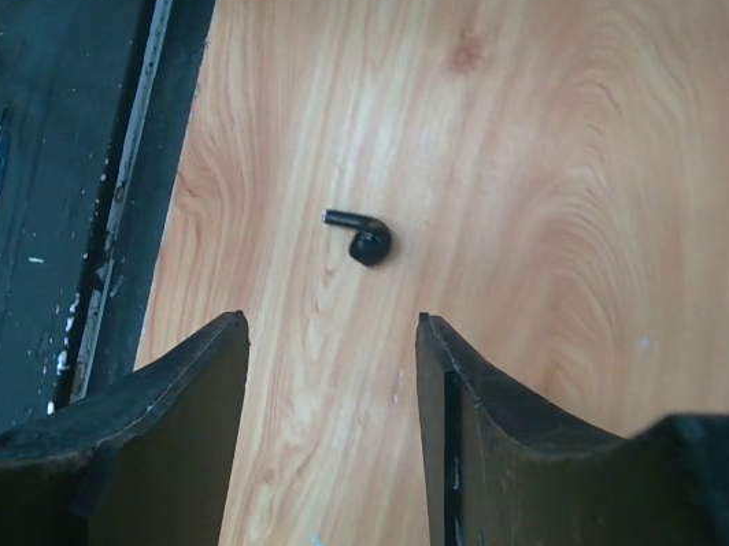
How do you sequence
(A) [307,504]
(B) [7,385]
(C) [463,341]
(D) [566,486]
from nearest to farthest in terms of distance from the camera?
(D) [566,486] → (C) [463,341] → (A) [307,504] → (B) [7,385]

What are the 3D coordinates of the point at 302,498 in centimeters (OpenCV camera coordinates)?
(-2.5, 9.1, 23.8)

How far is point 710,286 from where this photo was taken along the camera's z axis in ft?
0.667

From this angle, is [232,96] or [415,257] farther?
[232,96]

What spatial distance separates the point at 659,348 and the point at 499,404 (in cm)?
14.4

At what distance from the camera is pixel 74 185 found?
0.896 ft

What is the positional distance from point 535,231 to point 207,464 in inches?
6.02

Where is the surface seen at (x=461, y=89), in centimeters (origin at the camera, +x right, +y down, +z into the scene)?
(3.7, -7.2, 22.8)

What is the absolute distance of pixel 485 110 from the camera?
22.5cm

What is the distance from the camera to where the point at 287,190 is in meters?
0.246

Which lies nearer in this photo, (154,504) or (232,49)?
(154,504)

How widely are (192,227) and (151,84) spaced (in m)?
0.074

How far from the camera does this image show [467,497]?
8.2 cm

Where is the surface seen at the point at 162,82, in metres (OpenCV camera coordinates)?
(-0.094, -0.089, 0.269)

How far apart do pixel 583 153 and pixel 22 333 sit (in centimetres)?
26.2

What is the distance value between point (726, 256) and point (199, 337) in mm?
178

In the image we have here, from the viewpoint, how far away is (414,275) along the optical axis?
23.0cm

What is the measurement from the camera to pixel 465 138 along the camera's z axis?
22.7 cm

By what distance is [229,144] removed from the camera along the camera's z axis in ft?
0.831

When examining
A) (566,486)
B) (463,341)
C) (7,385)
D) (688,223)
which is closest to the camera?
(566,486)

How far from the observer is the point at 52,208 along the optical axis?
276 millimetres

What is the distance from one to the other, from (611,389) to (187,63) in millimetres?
224

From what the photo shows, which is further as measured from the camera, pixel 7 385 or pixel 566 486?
pixel 7 385
